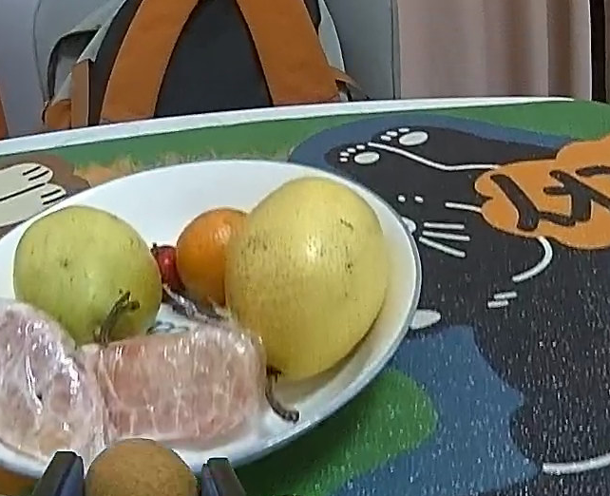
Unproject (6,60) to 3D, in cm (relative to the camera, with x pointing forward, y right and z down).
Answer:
(109.6, -49.1, -32.7)

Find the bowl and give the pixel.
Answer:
(397, 320)

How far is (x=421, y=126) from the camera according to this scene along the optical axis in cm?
46.9

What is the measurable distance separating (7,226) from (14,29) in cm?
79.7

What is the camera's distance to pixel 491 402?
26.1cm

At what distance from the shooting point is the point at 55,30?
0.843 m

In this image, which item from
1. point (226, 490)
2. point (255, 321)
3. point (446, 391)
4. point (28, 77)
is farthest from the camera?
point (28, 77)

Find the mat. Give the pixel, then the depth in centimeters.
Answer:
(601,434), 24.1 centimeters

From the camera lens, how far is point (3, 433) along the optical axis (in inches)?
8.78

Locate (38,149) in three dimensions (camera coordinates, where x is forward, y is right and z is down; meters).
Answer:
(0.529, -0.208, -0.080)

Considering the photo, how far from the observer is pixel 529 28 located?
147.7 cm

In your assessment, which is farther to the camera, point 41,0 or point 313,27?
point 41,0

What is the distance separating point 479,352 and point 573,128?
22.7cm

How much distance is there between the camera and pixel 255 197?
34.8 centimetres

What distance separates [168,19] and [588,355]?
2.088 ft

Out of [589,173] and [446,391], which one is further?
[589,173]

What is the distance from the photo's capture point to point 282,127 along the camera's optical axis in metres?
0.493

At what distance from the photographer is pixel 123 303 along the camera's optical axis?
257 millimetres

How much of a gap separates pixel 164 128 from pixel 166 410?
323 mm
